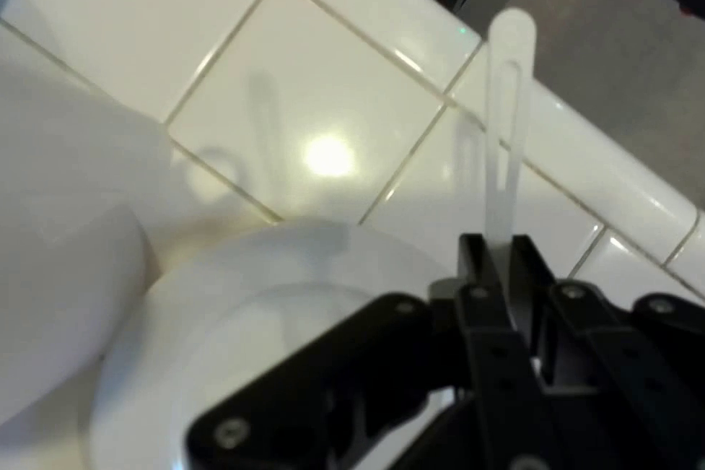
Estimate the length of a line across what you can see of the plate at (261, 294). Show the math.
Real size: about 17.3 cm
Edges: (89, 434), (371, 230)
Size in pixels = sqrt((371 - 89)^2 + (434 - 230)^2) = 348 px
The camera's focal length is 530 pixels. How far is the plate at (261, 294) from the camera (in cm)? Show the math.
Depth = focal length * real size / size in pixels = 530 * 17.3 / 348 = 26.3 cm
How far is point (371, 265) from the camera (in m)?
0.270
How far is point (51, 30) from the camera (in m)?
0.273
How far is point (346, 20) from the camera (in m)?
0.281
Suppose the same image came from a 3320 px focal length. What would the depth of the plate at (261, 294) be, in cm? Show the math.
Depth = focal length * real size / size in pixels = 3320 * 17.3 / 348 = 165.0 cm
